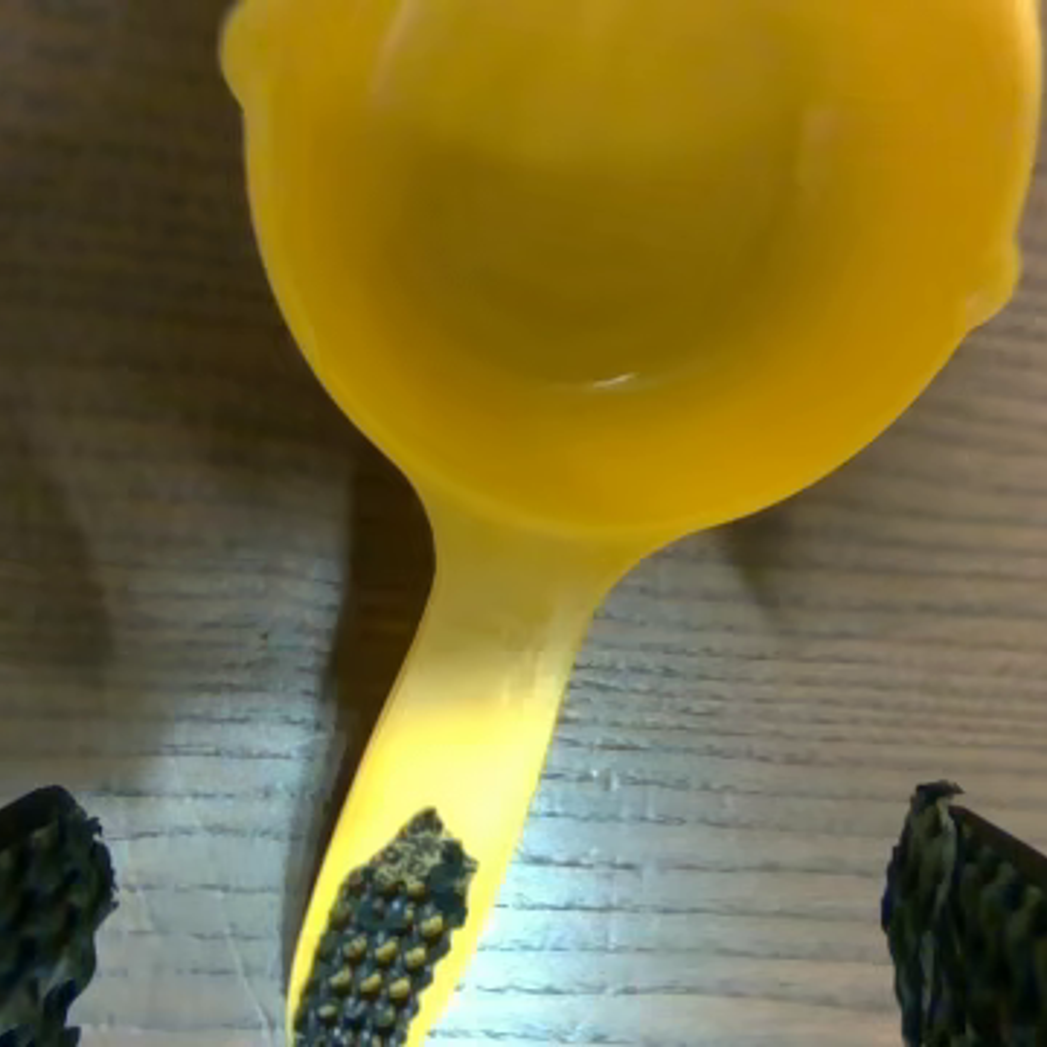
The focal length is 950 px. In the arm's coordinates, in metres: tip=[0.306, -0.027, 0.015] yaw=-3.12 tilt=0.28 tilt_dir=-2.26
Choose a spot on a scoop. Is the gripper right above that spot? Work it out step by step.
Scoop: at (638, 213)
Going straight down, the gripper lands at: (481, 802)
Error right in the image: about 0.018 m
Error up in the image: about 0.065 m
Image right, in the arm's axes = (cos(yaw), sin(yaw)) = (cos(-3.12), sin(-3.12)) = (-1.000, -0.022)
Image up, in the arm's axes = (-sin(yaw), cos(yaw)) = (0.022, -1.000)
Move = error right * image right + error up * image up = 0.018 * (-1.000, -0.022) + 0.065 * (0.022, -1.000) = (-0.017, -0.065) m
New position = tip + move = (0.306, -0.027) + (-0.017, -0.065) = (0.289, -0.092) m
Distance to move = sqrt((-0.017)^2 + (-0.065)^2) = 0.067 m
Lined up (within 0.02 m)? 0.067 >= 0.02, so no
